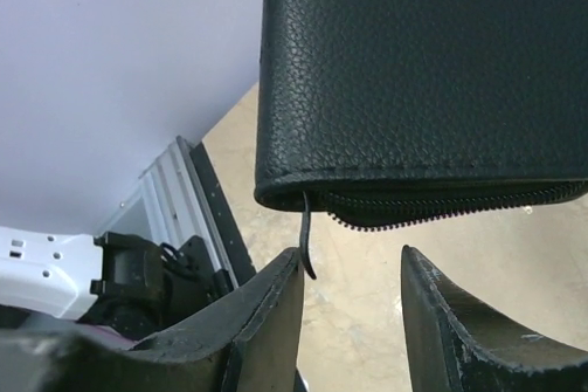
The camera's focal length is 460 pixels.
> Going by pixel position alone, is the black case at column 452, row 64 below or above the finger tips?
above
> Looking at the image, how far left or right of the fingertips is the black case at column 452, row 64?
1.1in to the right
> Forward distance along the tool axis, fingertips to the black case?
approx. 0.9in
